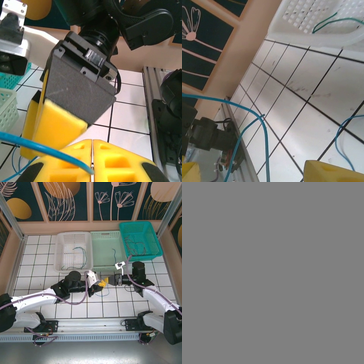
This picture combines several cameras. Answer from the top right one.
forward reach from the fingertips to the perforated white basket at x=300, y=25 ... 34.9 centimetres
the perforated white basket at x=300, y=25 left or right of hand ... right
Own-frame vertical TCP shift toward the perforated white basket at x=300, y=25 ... up
